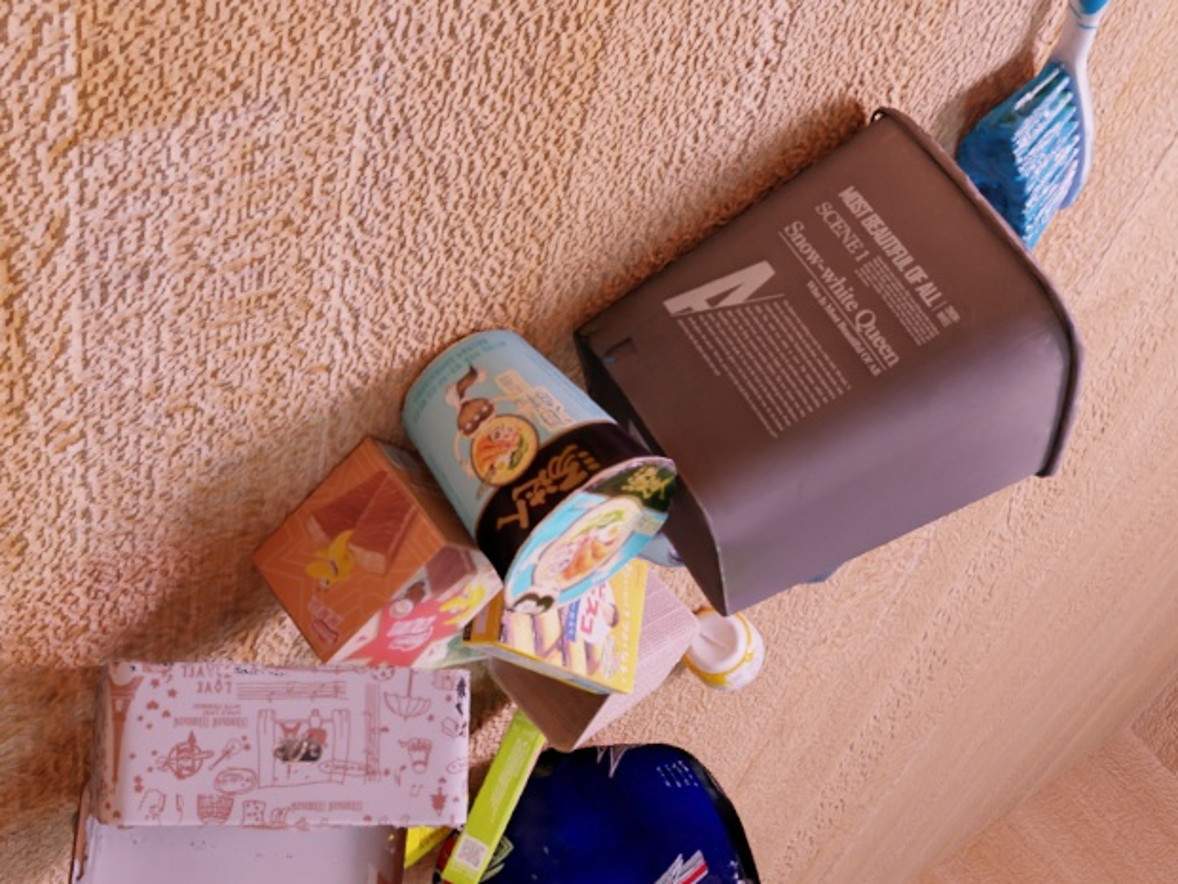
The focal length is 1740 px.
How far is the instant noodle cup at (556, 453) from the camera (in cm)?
88.9
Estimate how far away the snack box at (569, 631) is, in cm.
106.9
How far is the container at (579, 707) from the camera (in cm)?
119.9
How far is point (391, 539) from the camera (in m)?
0.890
